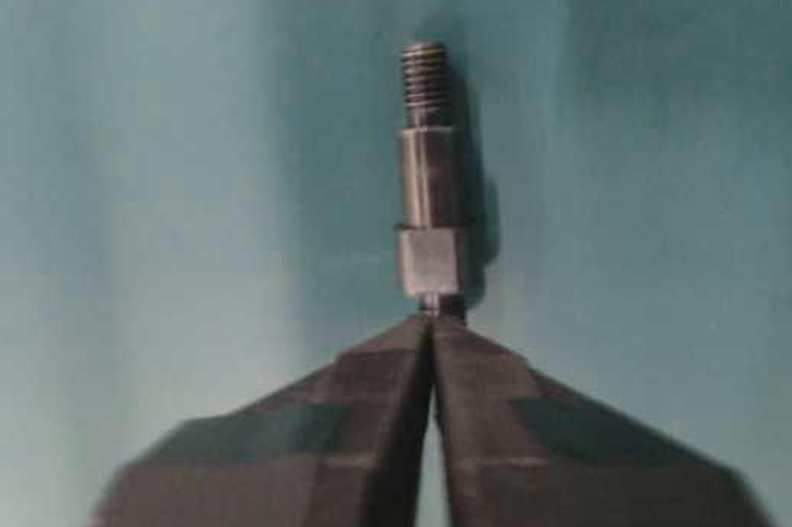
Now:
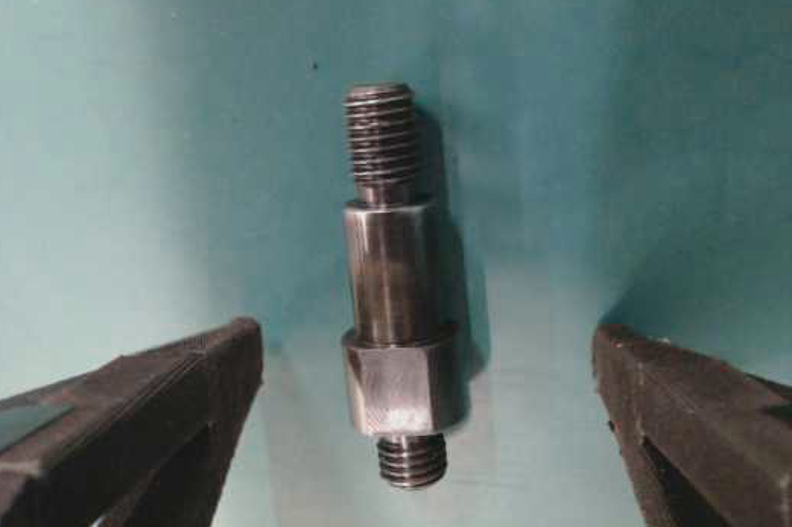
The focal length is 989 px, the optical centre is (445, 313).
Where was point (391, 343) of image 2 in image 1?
[428, 226]
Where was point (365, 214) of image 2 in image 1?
[412, 132]
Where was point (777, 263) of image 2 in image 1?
[706, 174]
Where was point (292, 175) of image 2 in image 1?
[360, 111]
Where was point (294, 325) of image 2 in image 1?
[357, 224]
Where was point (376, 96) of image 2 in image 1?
[421, 49]
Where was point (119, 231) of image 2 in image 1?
[233, 153]
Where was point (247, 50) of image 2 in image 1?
[331, 21]
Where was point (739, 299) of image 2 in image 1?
[680, 202]
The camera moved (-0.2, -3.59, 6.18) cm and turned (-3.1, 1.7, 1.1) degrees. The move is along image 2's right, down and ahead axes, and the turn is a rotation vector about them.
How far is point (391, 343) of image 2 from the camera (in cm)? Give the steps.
In image 1: (428, 226)
Lens distortion: small
Corrected for the turn = (428, 226) rotated by (3.1, -1.7, -1.1) degrees = (396, 172)
Shift in y = 172 - 343 = -171 px
Pixels from centre = 172 - 313 = -141 px
Depth = (focal length * move down - pixels from centre * move ahead) / shift = (989 * (-3.59) - (-141) * 6.18) / (-171) = (-3550.51 - (-871.38)) / (-171) = -2679.13 / (-171) = 15.7 cm
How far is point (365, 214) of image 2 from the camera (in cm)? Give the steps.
In image 1: (412, 132)
Lens distortion: small
Corrected for the turn = (412, 132) rotated by (3.1, -1.7, -1.1) degrees = (378, 77)
Shift in y = 77 - 214 = -137 px
Pixels from centre = 77 - 313 = -236 px
Depth = (focal length * move down - pixels from centre * move ahead) / shift = (989 * (-3.59) - (-236) * 6.18) / (-137) = (-3550.51 - (-1458.48)) / (-137) = -2092.03 / (-137) = 15.3 cm
